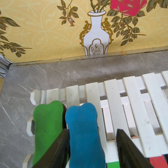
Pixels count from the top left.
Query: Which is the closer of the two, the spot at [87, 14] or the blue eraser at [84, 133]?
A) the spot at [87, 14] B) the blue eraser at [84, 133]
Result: B) the blue eraser at [84, 133]
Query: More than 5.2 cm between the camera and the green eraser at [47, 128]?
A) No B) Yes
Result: B) Yes
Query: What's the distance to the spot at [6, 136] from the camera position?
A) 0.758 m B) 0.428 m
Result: B) 0.428 m
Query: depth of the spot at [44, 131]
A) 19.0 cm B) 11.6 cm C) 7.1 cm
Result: B) 11.6 cm
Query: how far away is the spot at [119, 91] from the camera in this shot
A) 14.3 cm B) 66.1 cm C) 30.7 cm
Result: A) 14.3 cm
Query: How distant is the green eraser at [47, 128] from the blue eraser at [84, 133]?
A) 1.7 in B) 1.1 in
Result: A) 1.7 in
